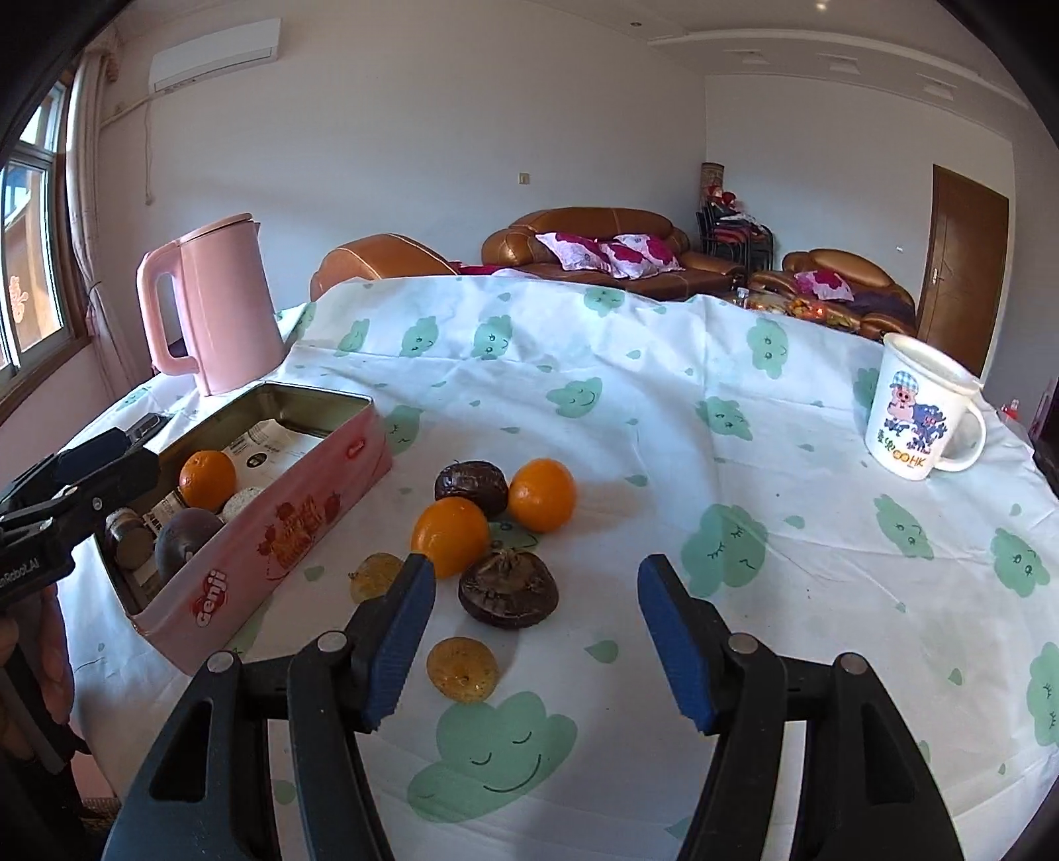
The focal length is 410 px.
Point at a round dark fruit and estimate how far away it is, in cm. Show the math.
Pixel: (480, 482)
Edge pixels: (439, 472), (507, 497)
Size in pixels = √((507 − 439)² + (497 − 472)²) = 72 px
Actual size ≈ 3.7 cm
Depth = focal length × actual size ÷ size in pixels = 410 × 3.7 ÷ 72 = 21.1 cm
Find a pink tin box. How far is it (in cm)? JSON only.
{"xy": [215, 593], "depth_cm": 14.0}
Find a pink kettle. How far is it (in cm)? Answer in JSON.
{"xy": [215, 264], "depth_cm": 32.6}
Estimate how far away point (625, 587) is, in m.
0.179
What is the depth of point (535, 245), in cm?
236.4
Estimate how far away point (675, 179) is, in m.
3.276
